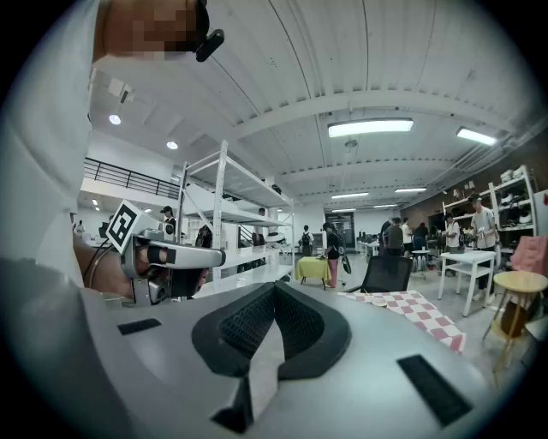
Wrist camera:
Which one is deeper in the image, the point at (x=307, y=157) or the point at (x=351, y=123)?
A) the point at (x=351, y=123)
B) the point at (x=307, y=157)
B
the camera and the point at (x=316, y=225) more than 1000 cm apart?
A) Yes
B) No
B
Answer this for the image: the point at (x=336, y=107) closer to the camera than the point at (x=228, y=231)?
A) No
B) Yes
B
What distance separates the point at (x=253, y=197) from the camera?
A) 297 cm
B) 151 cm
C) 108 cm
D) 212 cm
D
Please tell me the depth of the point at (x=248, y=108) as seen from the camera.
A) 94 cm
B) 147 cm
B
